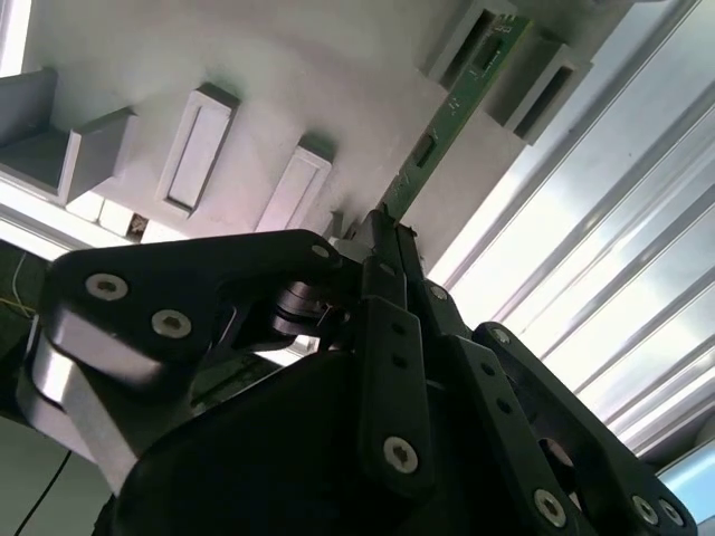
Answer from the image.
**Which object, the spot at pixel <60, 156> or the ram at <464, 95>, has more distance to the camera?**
spot at pixel <60, 156>

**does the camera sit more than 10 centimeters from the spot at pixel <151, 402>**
Nope.

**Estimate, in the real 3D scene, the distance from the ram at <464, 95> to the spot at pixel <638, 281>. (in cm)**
16.2

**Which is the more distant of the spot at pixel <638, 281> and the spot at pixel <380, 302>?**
spot at pixel <638, 281>

